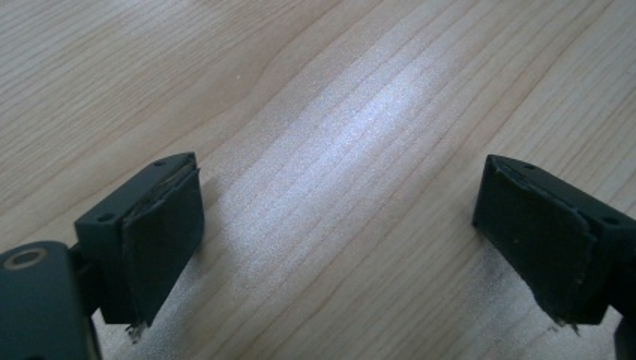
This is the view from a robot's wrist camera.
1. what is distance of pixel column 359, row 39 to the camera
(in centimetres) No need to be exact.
12 centimetres
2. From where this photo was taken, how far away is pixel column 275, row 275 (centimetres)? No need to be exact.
10 centimetres
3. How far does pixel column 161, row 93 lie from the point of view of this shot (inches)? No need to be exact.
4 inches
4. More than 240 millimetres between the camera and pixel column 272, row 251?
Nope
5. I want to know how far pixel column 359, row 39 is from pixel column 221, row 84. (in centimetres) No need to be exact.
5 centimetres
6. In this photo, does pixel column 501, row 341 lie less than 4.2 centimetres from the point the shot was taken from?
Nope
